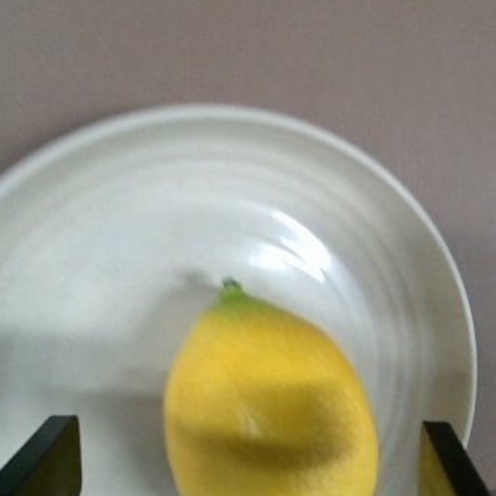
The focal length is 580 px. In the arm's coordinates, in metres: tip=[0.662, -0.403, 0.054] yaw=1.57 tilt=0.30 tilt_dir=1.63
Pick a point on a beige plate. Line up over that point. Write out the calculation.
Beige plate: at (27, 281)
Where the gripper would land: (250, 449)
Offset right in the image ≈ -0.062 m
Offset up in the image ≈ 0.045 m
Image right, in the arm's axes = (cos(yaw), sin(yaw)) = (cos(1.57), sin(1.57)) = (0.001, 1.000)
Image up, in the arm's axes = (-sin(yaw), cos(yaw)) = (-1.000, 0.001)
Move = offset right × image right + offset up × image up = -0.062 × (0.001, 1.000) + 0.045 × (-1.000, 0.001) = (-0.045, -0.062) m
Goal = tip + move = (0.662, -0.403) + (-0.045, -0.062) = (0.617, -0.465) m
Distance to move = √((-0.045)² + (-0.062)²) = 0.077 m
Lined up before the move (within 0.02 m)? 0.077 ≥ 0.02, so no
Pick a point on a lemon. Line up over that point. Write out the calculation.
Lemon: at (271, 441)
Where the gripper would land: (250, 449)
Offset right in the image ≈ 0.004 m
Offset up in the image ≈ 0.005 m
Image right, in the arm's axes = (cos(yaw), sin(yaw)) = (cos(1.57), sin(1.57)) = (0.001, 1.000)
Image up, in the arm's axes = (-sin(yaw), cos(yaw)) = (-1.000, 0.001)
Move = offset right × image right + offset up × image up = 0.004 × (0.001, 1.000) + 0.005 × (-1.000, 0.001) = (-0.005, 0.004) m
Goal = tip + move = (0.662, -0.403) + (-0.005, 0.004) = (0.657, -0.399) m
Distance to move = √((-0.005)² + 0.004²) = 0.006 m
Lined up before the move (within 0.02 m)? 0.006 < 0.02, so yes
